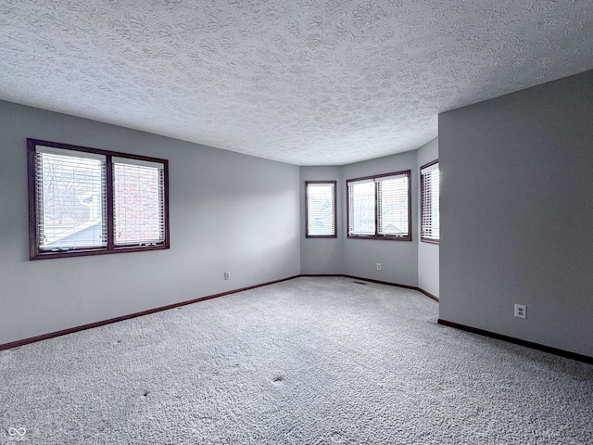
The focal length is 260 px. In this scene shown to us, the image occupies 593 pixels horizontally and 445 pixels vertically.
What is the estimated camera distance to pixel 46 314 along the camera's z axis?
9.21ft

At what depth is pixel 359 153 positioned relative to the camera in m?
4.72

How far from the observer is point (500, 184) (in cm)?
266

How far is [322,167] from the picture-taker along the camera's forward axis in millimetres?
5730

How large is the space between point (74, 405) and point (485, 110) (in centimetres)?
435

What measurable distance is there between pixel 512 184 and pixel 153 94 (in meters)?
3.61

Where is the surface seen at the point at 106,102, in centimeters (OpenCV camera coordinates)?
(-192, -121, 263)

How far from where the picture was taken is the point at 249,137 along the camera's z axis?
3.80 meters

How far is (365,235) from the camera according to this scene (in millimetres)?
5309

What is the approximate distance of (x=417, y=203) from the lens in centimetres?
454

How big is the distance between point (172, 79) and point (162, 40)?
52cm

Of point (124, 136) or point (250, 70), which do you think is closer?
point (250, 70)

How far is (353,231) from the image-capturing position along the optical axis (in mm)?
5559

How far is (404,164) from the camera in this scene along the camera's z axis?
4727 mm

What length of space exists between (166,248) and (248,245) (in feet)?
4.67

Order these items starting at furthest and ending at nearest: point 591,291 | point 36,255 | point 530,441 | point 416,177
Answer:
point 416,177 > point 36,255 > point 591,291 > point 530,441

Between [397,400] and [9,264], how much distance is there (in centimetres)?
377

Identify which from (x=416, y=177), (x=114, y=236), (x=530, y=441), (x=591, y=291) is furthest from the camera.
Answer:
(x=416, y=177)

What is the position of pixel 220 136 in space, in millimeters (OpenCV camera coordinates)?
(-1088, -1235, 3752)

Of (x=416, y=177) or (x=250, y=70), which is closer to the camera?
(x=250, y=70)

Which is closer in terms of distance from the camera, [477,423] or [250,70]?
[477,423]

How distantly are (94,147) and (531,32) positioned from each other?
166 inches

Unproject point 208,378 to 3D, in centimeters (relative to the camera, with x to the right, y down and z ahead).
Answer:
(-70, 123, 205)
